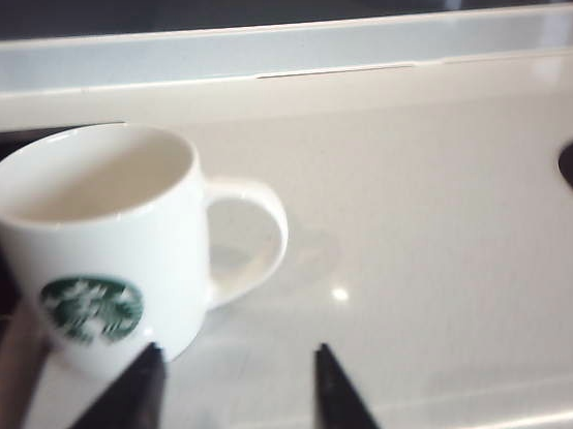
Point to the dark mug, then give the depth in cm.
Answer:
There isn't a dark mug in this view.
